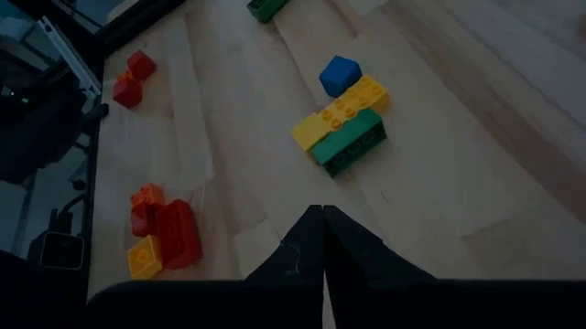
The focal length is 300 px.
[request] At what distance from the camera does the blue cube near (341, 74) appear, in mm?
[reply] 288 mm
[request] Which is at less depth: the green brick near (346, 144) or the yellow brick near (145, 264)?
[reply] the green brick
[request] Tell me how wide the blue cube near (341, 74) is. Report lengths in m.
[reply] 0.037 m
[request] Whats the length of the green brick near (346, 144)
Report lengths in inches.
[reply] 2.5 in
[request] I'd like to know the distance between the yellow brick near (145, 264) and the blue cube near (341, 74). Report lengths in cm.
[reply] 27.1 cm
